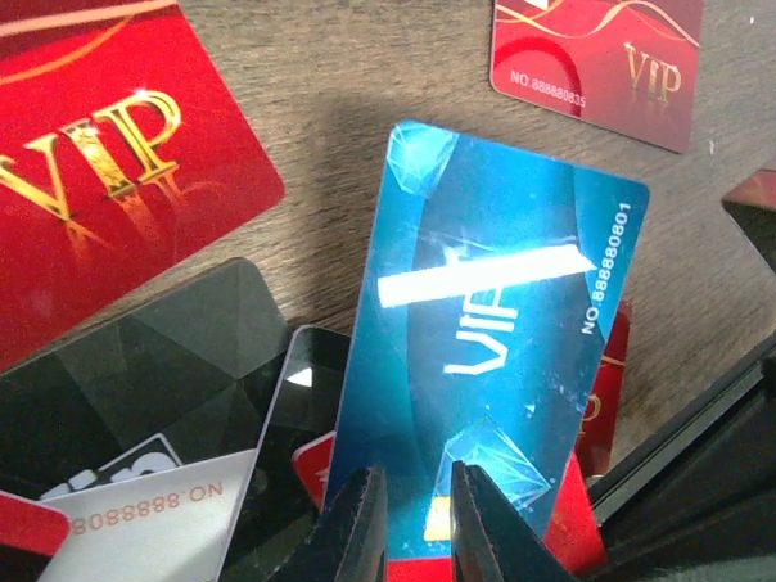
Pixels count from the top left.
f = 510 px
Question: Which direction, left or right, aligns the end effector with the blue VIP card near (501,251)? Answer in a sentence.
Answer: From the hand's current position, the blue VIP card near (501,251) is to the right.

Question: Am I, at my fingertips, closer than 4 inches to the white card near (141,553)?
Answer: yes

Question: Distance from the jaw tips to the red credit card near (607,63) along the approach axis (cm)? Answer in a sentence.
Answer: For the fingertips to be even with the red credit card near (607,63), the arm must advance 8.1 centimeters.

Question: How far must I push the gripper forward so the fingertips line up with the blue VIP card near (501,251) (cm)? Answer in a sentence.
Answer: Ignoring sideways offset, the blue VIP card near (501,251) is ahead of the fingertips along the gripper's pointing direction by 1.8 centimeters.

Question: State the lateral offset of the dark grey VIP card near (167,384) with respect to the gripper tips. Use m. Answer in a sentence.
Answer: The lateral move that lines the hand up with the dark grey VIP card near (167,384) is 0.042 meters left.

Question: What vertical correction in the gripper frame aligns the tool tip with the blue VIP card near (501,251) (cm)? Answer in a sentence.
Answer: The gripper's vertical error to the blue VIP card near (501,251), expressed in its own frame, is 4.3 centimeters up.

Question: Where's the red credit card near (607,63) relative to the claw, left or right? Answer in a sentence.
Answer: In the photo, the red credit card near (607,63) is found to the right of the gripper.

